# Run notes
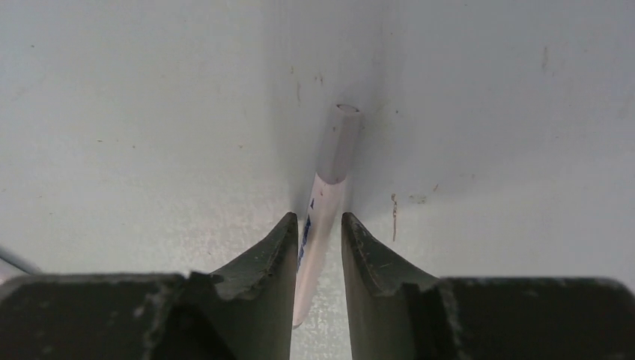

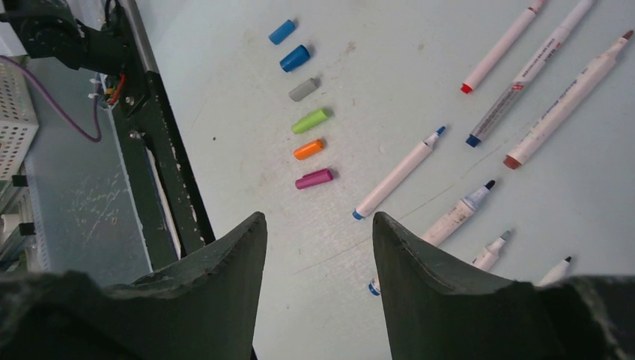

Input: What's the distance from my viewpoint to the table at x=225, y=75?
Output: 16.4 inches
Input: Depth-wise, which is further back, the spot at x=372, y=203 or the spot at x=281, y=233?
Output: The spot at x=281, y=233
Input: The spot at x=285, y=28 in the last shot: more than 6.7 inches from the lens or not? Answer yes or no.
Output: Yes
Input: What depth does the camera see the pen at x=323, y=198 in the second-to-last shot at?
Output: 5.5 inches
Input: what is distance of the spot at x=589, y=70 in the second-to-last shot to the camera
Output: 4.5 inches
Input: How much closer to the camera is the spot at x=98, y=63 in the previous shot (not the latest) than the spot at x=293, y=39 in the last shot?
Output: 9.1 inches
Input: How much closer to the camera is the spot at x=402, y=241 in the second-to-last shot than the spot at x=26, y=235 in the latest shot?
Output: 21.8 inches
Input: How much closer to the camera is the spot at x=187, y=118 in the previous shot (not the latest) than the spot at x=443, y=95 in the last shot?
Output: 5.4 inches
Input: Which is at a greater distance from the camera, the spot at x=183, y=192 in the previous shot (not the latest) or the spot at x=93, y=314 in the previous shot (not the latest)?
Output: The spot at x=183, y=192 in the previous shot (not the latest)
